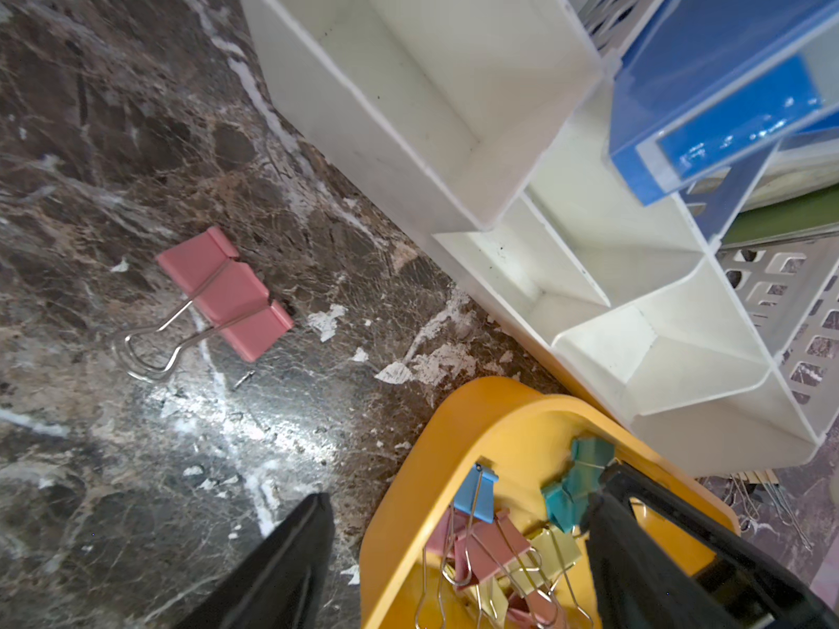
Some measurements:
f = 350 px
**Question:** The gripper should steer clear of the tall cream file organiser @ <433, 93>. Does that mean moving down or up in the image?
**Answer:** down

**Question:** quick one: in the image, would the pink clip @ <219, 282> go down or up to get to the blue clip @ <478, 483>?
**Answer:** down

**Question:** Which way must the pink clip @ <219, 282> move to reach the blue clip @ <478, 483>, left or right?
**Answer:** right

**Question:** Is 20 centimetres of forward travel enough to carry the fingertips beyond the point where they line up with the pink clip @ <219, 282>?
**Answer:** yep

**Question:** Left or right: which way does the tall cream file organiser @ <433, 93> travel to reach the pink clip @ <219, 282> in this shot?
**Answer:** left

